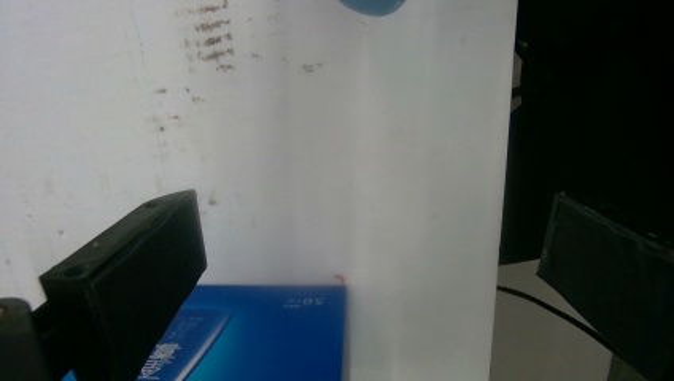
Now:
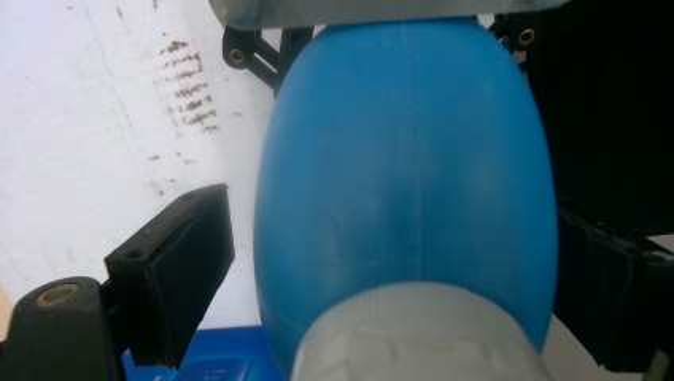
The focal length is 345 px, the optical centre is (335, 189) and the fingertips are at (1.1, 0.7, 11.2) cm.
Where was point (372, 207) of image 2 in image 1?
out of view
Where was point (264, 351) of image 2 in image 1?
[250, 306]
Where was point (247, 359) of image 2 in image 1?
[227, 311]
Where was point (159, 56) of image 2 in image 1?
out of view
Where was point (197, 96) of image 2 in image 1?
[218, 32]
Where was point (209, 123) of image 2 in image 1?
[224, 61]
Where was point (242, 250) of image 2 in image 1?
[239, 199]
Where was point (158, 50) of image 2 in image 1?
out of view
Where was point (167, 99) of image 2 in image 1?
[186, 31]
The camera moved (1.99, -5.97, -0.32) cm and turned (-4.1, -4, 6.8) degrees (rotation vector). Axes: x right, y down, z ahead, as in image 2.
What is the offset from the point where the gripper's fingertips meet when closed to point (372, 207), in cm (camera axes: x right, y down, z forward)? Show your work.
Match in image 1: out of view, so can't triangulate
Estimated depth ≈ 6.2 cm
Right of the camera = (x - centre x) · depth / focal length = (372 - 335) · 6.2 / 345 = 0.7 cm
Down from the camera = (y - centre y) · depth / focal length = (207 - 189) · 6.2 / 345 = 0.3 cm
From the fingertips = (right, down, depth) - fingertips = (0.7, 0.3, 6.2) - (1.1, 0.7, 11.2) = (-0.4, -0.4, -5.0) cm
Between the fingers? no
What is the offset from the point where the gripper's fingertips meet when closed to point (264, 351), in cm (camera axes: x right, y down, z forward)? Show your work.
Match in image 1: (250, 306)
Lens distortion: small
Without the rotation = (250, 306) rotated by (4.1, 4, -6.8) degrees = (289, 285)
Disparity in y = 285 - 351 = -66 px
Pixels from centre = 285 - 189 = 96 px
Depth = (focal length · move down - pixels from centre · move ahead) / disparity = (345 · (-5.97) - 96 · (-0.32)) / (-66) = (-2059.65 - (-30.72)) / (-66) = -2028.93 / (-66) = 30.7 cm
Right of the camera ≈ -6.4 cm
Down from the camera ≈ 14.6 cm
From the fingertips = (right, down, depth) - fingertips = (-6.4, 14.6, 30.7) - (1.1, 0.7, 11.2) = (-7.5, 13.9, 19.5) cm
Between the fingers? no
